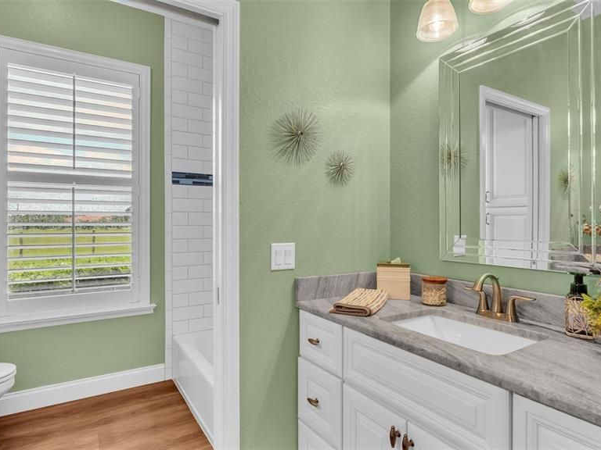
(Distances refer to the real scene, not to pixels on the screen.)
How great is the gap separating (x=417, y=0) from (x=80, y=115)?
2.23m

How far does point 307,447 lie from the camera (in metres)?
1.66

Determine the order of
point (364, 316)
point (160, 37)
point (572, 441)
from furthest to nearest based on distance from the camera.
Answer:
point (160, 37) > point (364, 316) > point (572, 441)

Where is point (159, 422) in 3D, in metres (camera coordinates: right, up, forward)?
(-0.86, -1.20, 2.34)

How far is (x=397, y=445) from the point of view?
1.18m

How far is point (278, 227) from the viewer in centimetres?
169

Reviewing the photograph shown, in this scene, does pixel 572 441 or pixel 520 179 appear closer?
pixel 572 441

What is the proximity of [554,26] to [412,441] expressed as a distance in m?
1.45

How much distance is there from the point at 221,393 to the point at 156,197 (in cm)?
174

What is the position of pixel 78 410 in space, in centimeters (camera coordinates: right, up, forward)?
(-143, -120, 249)

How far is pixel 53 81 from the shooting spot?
2533 mm

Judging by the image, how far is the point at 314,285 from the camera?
1759mm

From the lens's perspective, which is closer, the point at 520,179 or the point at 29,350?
the point at 520,179

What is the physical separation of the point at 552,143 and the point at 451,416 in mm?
971

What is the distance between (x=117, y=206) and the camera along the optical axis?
107 inches

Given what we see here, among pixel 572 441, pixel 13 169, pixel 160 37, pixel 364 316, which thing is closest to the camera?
pixel 572 441

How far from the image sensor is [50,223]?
2536 millimetres

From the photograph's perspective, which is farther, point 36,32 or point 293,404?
point 36,32

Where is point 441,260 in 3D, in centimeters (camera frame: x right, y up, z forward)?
(64, -16, 172)

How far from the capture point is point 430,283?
1.60 metres

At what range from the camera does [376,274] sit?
1.94 m

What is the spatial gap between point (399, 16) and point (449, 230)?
1122 millimetres

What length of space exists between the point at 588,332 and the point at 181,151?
2709 mm
